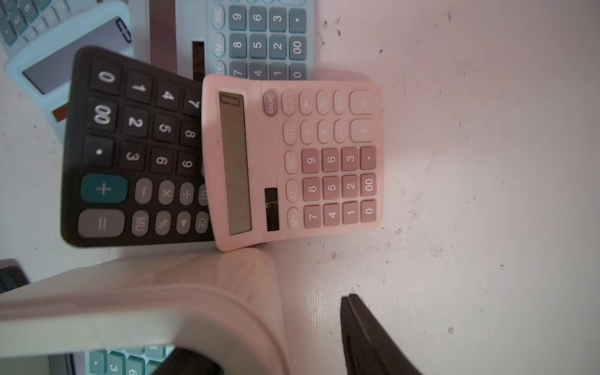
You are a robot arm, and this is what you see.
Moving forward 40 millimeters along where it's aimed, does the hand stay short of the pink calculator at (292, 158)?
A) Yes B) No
A)
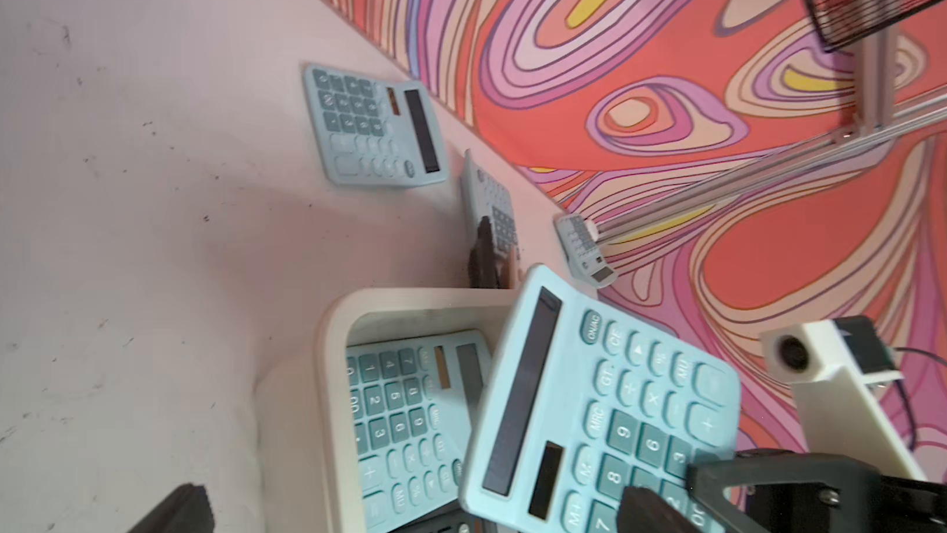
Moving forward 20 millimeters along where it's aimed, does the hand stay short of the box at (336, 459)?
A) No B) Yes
B)
